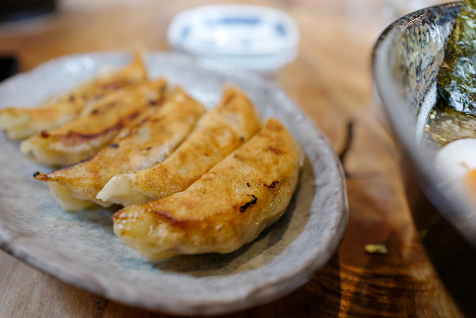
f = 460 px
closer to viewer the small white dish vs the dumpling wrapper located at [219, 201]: The dumpling wrapper
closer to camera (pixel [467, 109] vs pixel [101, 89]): Pixel [467, 109]
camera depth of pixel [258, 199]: 174 mm
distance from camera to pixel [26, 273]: 176 mm
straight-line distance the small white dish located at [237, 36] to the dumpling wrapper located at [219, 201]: 214 mm
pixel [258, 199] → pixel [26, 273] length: 94 mm
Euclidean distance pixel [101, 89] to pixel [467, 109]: 178 mm
